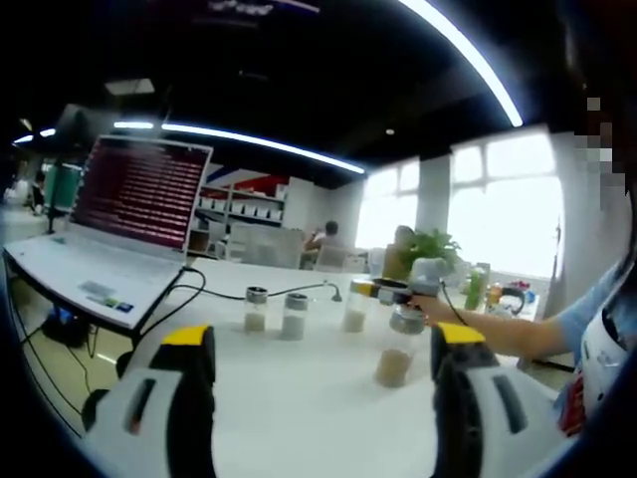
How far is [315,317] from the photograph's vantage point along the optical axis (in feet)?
1.769

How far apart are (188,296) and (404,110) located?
2.867 meters

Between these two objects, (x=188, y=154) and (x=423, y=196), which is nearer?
(x=188, y=154)

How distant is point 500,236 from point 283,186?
4.885 meters

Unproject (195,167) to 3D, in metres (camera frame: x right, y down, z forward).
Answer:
(-0.270, -0.143, 0.357)

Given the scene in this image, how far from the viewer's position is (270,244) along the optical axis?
1.697 m

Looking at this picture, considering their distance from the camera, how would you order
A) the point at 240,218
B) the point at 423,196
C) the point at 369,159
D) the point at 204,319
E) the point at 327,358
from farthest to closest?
the point at 240,218
the point at 369,159
the point at 423,196
the point at 204,319
the point at 327,358

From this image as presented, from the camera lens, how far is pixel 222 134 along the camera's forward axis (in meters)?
3.045

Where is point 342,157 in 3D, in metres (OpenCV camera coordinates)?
(0.389, -1.656, 4.176)

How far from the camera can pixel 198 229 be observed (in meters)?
4.462

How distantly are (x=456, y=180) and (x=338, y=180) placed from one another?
3.507 meters

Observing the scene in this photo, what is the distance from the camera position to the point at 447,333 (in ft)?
0.270

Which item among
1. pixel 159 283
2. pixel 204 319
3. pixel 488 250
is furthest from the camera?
pixel 488 250

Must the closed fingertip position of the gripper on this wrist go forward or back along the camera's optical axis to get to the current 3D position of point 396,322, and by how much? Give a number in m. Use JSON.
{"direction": "forward", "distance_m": 0.135}

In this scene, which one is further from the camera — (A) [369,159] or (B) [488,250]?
(A) [369,159]

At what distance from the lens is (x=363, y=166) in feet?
14.821

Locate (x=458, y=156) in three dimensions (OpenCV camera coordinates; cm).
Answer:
(199.6, -118.2, 246.8)

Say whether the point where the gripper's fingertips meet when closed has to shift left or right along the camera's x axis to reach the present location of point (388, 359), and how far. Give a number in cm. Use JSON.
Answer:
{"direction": "right", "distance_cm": 9.7}

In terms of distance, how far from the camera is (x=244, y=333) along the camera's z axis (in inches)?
14.45

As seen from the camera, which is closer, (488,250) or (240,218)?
(488,250)

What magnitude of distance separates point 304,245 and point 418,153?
2.556 metres

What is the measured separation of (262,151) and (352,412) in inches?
210.89

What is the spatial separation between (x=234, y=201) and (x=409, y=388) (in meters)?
5.255

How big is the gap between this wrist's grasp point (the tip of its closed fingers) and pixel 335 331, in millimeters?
384

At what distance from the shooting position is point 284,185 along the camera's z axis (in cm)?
530.3

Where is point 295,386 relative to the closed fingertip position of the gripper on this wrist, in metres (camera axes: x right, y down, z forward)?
(-0.039, 0.161, 0.110)

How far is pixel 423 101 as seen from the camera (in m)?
1.905
